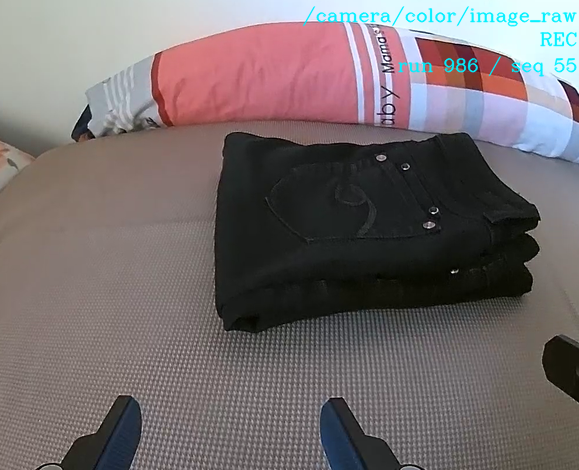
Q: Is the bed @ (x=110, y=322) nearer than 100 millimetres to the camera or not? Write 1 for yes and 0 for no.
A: 0
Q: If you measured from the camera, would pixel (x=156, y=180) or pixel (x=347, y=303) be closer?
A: Pixel (x=347, y=303).
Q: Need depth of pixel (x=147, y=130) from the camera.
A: 538 millimetres.
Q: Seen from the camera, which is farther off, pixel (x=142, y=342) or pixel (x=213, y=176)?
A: Pixel (x=213, y=176).
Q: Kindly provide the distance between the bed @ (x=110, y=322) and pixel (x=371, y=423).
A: 190 millimetres.
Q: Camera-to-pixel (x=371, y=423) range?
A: 177 millimetres.
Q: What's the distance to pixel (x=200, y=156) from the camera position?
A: 440 millimetres.
